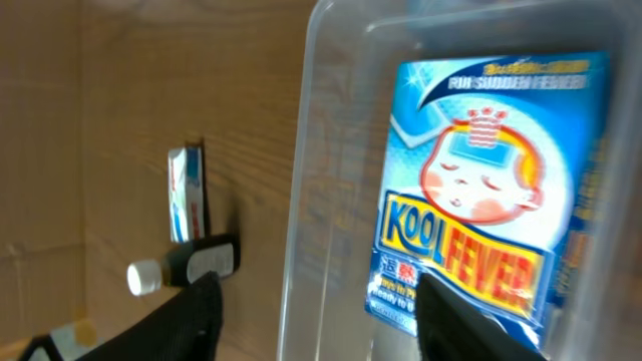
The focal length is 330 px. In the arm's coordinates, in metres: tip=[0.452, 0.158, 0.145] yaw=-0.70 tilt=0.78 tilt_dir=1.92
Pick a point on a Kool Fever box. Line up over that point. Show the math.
Kool Fever box: pixel (479, 191)
Going straight down, the gripper lands at: (457, 228)
Offset right in the picture ≈ 0.011 m
Offset up in the picture ≈ 0.022 m
Picture right, in the arm's axes = (cos(yaw), sin(yaw)) = (cos(-0.70), sin(-0.70)) = (0.765, -0.644)
Picture up, in the arm's axes = (-sin(yaw), cos(yaw)) = (0.644, 0.765)
Move = offset right × picture right + offset up × picture up = 0.011 × (0.765, -0.644) + 0.022 × (0.644, 0.765) = (0.023, 0.010) m
Goal = tip + move = (0.452, 0.158) + (0.023, 0.010) = (0.475, 0.168) m
Length of the move = √(0.023² + 0.010²) = 0.025 m
Lined up before moving (within 0.02 m)? 0.025 ≥ 0.02, so no
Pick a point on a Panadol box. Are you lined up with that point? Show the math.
Panadol box: pixel (188, 191)
Going straight down, the gripper lands at: (457, 228)
Offset right in the picture ≈ -0.321 m
Offset up in the picture ≈ -0.002 m
Picture right, in the arm's axes = (cos(yaw), sin(yaw)) = (cos(-0.70), sin(-0.70)) = (0.765, -0.644)
Picture up, in the arm's axes = (-sin(yaw), cos(yaw)) = (0.644, 0.765)
Move = offset right × picture right + offset up × picture up = -0.321 × (0.765, -0.644) + (-0.002) × (0.644, 0.765) = (-0.247, 0.205) m
Goal = tip + move = (0.452, 0.158) + (-0.247, 0.205) = (0.205, 0.363) m
Length of the move = √((-0.247)² + 0.205²) = 0.321 m
Lined up (within 0.02 m)? 0.321 ≥ 0.02, so no
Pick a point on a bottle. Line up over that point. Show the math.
Bottle: pixel (186, 263)
Going straight down, the gripper lands at: (457, 228)
Offset right in the picture ≈ -0.255 m
Offset up in the picture ≈ -0.070 m
Picture right, in the arm's axes = (cos(yaw), sin(yaw)) = (cos(-0.70), sin(-0.70)) = (0.765, -0.644)
Picture up, in the arm's axes = (-sin(yaw), cos(yaw)) = (0.644, 0.765)
Move = offset right × picture right + offset up × picture up = -0.255 × (0.765, -0.644) + (-0.070) × (0.644, 0.765) = (-0.240, 0.111) m
Goal = tip + move = (0.452, 0.158) + (-0.240, 0.111) = (0.212, 0.269) m
Length of the move = √((-0.240)² + 0.111²) = 0.264 m
Lined up before moving (within 0.02 m)? 0.264 ≥ 0.02, so no
